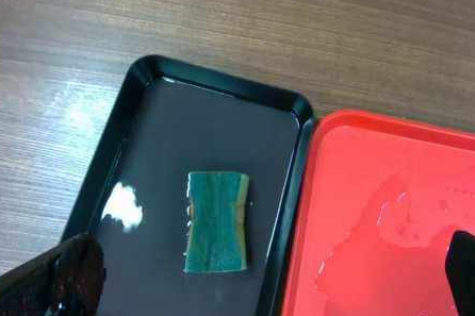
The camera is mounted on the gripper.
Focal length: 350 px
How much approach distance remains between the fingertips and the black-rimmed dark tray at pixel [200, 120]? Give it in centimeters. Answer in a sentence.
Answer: Along the tool axis, the black-rimmed dark tray at pixel [200, 120] sits beyond the tool tip by 26.3 centimeters.
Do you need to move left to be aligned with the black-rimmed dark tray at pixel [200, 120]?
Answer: yes
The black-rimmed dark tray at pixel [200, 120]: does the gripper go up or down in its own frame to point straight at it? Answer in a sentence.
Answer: In the tool frame, the vertical direction toward the black-rimmed dark tray at pixel [200, 120] is down.
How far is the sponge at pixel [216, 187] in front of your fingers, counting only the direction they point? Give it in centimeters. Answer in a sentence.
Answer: Counting only the direction the gripper points, the sponge at pixel [216, 187] is ahead of the jaw tips by 19.6 centimeters.
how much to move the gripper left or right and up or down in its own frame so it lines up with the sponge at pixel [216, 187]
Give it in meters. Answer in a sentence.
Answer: Aligning the claw with the sponge at pixel [216, 187] in the gripper frame takes 0.055 meters to the left and 0.120 meters down.
